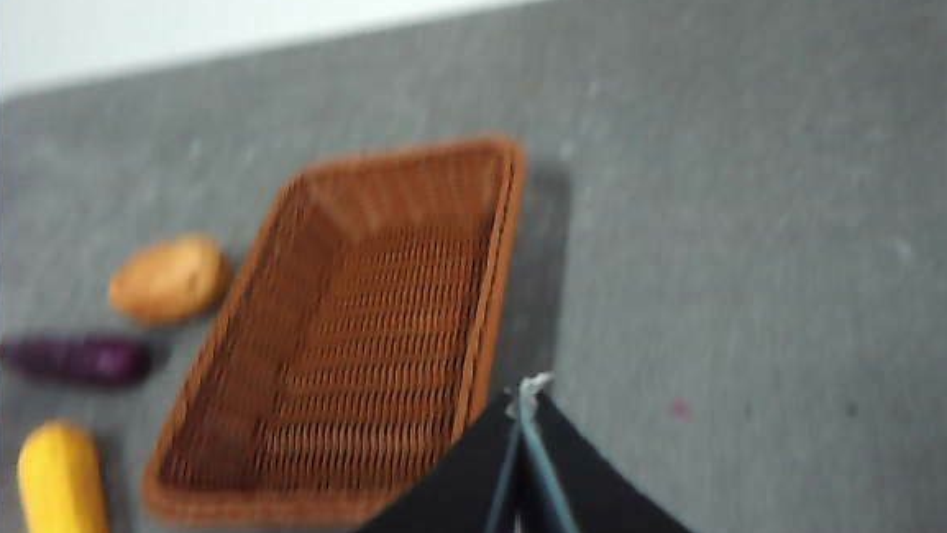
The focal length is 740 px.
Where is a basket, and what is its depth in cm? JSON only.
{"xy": [340, 373], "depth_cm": 49.4}
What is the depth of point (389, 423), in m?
0.458
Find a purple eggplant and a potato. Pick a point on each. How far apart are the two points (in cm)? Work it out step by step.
Purple eggplant: at (99, 359), depth ≈ 52.4 cm
Potato: at (173, 281), depth ≈ 55.2 cm
Difference in the image plane ≈ 6.7 cm
Depth difference = 55.2 - 52.4 = 2.8 cm
Straight-line distance = sqrt(difference in the image plane^2 + depth difference^2) = sqrt(6.7^2 + 2.8^2) = 7.3 cm
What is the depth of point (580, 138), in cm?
60.1
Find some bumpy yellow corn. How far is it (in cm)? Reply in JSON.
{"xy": [59, 474], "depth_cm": 46.5}
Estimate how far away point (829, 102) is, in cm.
55.2
